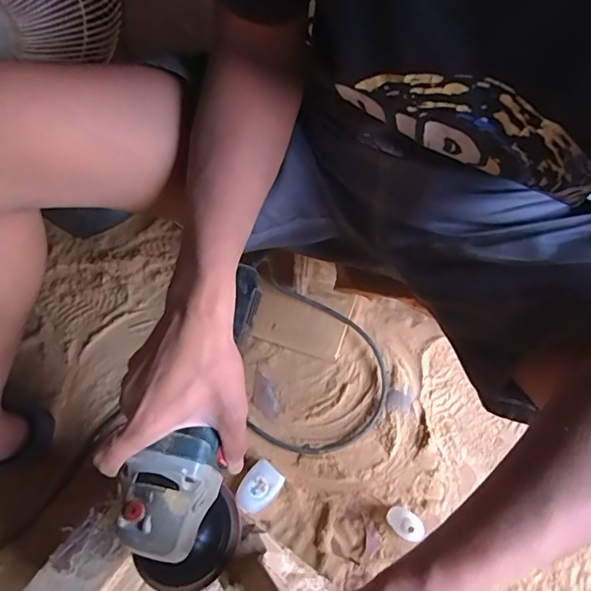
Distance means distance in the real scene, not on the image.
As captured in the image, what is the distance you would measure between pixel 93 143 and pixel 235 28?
0.147 m

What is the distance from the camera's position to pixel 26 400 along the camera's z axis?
711 mm

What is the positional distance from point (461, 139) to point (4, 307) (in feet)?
1.449

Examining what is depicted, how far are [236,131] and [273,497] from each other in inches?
17.79

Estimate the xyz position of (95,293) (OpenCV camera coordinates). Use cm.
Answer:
(-31.6, -0.4, 78.2)

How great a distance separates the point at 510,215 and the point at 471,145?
0.432 feet

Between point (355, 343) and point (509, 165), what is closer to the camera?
point (509, 165)

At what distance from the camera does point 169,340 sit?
0.374m

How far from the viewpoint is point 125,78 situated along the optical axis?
411mm

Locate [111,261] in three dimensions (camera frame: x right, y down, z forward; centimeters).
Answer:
(-29.6, -5.5, 79.9)

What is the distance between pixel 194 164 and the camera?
407mm

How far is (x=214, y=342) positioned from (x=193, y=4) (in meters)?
0.537

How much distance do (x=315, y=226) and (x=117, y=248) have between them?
1.426 ft

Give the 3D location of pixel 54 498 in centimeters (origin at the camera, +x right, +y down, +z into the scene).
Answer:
(-32.0, 26.9, 65.8)

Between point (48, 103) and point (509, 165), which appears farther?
point (48, 103)

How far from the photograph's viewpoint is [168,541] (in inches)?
14.14

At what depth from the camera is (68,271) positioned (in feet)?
2.618

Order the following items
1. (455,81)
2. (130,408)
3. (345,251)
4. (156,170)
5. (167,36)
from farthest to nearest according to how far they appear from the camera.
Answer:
(167,36) > (345,251) > (156,170) > (130,408) > (455,81)

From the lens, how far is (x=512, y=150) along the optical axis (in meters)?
0.301

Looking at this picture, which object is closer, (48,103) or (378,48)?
(378,48)

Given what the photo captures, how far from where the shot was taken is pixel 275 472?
24.72 inches

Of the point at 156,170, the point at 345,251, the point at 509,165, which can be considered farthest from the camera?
the point at 345,251

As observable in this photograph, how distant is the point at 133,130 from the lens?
1.386 feet
